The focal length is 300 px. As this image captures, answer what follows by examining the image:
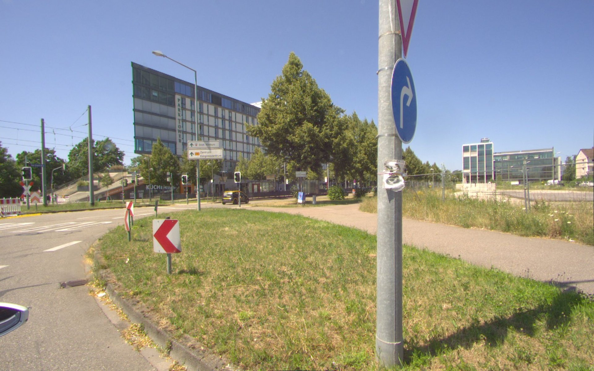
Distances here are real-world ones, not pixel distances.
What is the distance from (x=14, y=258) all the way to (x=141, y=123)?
2767 inches

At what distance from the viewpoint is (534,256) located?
6.20m

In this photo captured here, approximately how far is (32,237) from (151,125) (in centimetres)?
6793

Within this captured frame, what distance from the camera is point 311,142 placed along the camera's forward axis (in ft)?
89.3

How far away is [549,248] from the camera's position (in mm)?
6911

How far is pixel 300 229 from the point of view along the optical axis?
1003 centimetres

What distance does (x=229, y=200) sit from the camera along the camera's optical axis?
105ft

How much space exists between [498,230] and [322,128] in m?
20.0

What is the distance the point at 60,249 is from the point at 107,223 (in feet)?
24.0

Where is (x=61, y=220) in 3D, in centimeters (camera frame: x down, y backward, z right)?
(144, -1571, -1220)

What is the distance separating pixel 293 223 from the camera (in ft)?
39.9

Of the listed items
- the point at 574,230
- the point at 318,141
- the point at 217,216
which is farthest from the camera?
the point at 318,141

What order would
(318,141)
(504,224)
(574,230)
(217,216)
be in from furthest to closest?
(318,141)
(217,216)
(504,224)
(574,230)

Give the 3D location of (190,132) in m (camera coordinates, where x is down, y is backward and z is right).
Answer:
(-14.92, -79.93, -28.09)

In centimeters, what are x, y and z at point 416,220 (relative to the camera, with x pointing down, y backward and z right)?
(121, -1289, 504)

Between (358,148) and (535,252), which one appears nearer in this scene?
(535,252)

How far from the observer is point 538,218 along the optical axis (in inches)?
328

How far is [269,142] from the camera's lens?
3443 cm

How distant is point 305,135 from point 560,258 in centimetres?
2210

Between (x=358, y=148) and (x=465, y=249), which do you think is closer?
(x=465, y=249)

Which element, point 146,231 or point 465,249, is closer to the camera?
point 465,249

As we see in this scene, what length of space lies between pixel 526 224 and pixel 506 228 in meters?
0.61

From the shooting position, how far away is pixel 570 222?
7.64 metres
